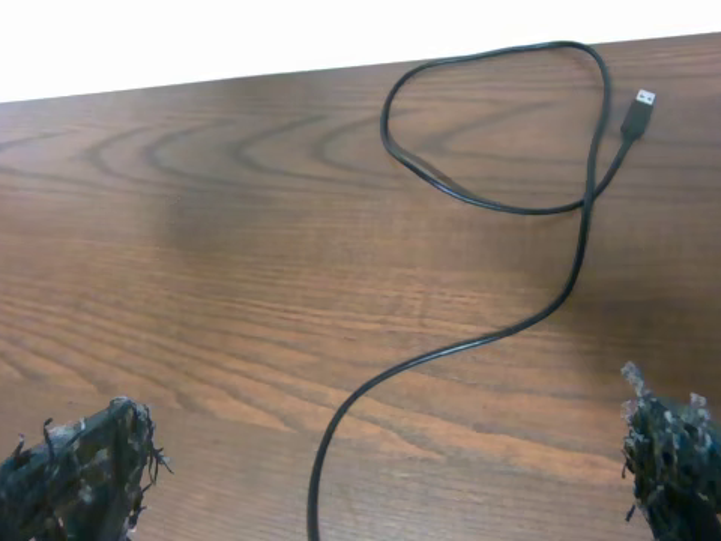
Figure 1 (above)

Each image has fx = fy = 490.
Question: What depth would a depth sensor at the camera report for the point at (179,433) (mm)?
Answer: 362 millimeters.

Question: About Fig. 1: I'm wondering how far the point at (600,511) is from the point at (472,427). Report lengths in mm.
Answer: 80 millimeters.

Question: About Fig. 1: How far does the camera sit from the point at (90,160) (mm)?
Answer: 557 millimeters.

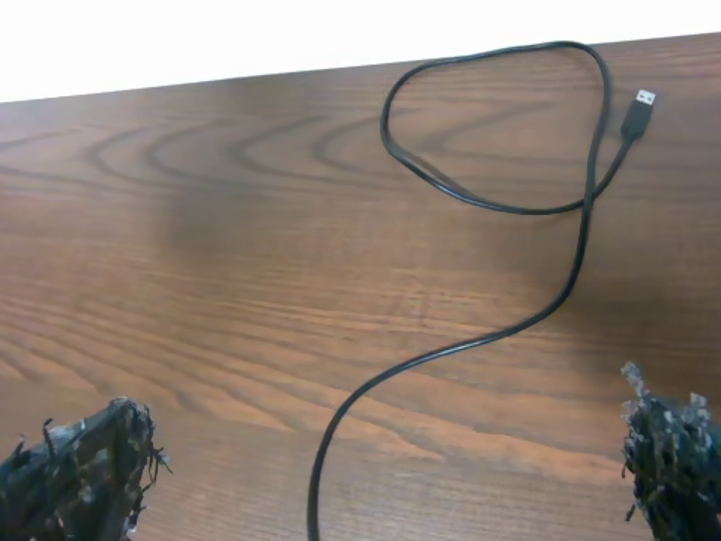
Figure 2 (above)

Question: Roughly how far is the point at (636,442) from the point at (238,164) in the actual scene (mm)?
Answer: 444 millimeters.

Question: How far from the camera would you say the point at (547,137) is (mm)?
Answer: 378 millimeters.

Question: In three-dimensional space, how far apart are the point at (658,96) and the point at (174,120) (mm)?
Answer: 468 millimeters.

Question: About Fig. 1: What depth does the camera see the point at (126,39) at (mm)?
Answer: 527 millimeters.

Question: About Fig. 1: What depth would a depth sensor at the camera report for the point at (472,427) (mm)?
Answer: 299 millimeters.

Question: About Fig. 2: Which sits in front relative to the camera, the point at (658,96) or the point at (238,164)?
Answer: The point at (658,96).

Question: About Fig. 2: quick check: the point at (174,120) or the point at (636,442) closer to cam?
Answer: The point at (636,442).

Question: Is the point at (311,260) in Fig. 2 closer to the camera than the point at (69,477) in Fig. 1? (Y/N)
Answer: N.

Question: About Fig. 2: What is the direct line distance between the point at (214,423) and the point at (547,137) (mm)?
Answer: 333 millimeters.

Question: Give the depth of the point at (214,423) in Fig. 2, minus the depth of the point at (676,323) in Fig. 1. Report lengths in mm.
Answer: 70 millimeters.

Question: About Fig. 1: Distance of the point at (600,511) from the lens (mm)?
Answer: 258 millimeters.

